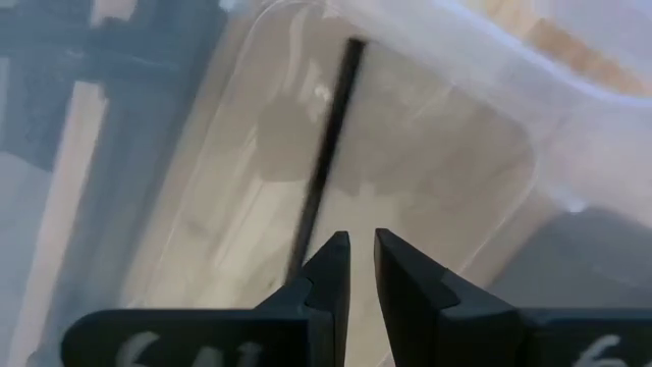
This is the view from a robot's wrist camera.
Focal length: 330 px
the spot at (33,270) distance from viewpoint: 0.179 meters.
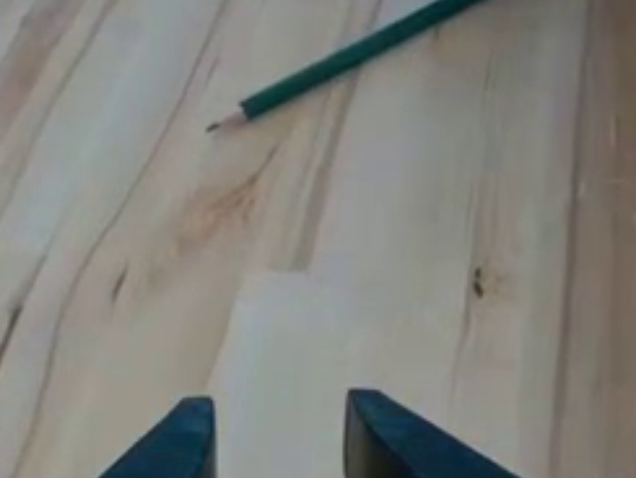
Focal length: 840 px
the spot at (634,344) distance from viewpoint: 0.235 meters.
